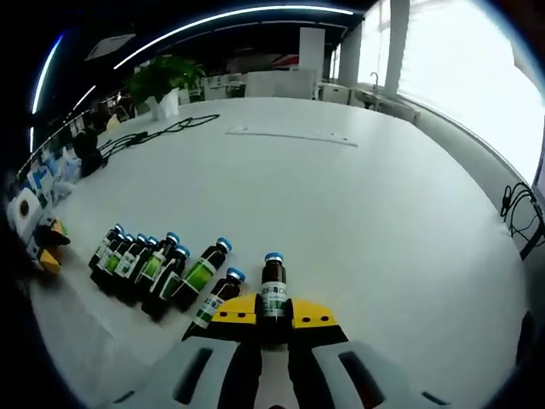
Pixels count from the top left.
distance camera to the white table at (358,204) - 20.5 centimetres.
distance camera to the potted plant at (165,85) - 48.5 centimetres.
distance camera to the surface at (135,215) - 18.5 centimetres.
distance camera to the surface at (172,269) - 12.2 centimetres.
distance camera to the surface at (311,295) - 12.6 centimetres.
